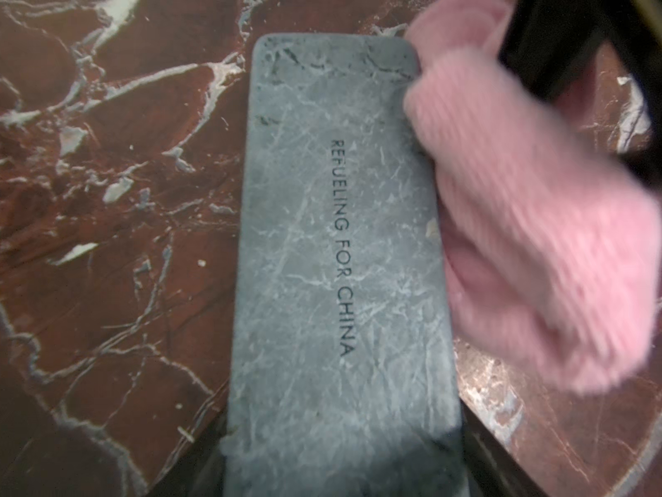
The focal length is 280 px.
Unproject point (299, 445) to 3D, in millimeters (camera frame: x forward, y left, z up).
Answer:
(73, 8, -48)

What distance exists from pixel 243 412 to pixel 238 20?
6.96 inches

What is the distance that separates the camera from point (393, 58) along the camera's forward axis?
10.8 cm

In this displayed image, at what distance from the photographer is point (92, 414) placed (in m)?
0.102

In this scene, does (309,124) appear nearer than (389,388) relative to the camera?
No

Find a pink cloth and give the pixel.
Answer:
(528, 237)

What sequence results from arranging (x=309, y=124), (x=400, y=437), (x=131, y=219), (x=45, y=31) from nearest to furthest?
(x=400, y=437) < (x=309, y=124) < (x=131, y=219) < (x=45, y=31)

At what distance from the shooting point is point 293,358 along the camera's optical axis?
0.079 meters

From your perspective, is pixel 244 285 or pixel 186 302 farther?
pixel 186 302

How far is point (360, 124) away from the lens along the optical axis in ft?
0.329

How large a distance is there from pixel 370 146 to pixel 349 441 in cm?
8.5

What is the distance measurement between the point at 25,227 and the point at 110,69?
0.078 m

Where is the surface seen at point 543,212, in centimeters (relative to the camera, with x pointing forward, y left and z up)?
(5.6, -4.5, 0.7)

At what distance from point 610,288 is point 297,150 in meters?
0.091

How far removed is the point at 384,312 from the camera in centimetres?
8.2

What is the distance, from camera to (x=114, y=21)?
0.147 meters

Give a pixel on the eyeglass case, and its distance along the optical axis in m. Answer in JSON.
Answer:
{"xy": [343, 258], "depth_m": 0.087}

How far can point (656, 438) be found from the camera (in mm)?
111

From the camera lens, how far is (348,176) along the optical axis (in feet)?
0.311
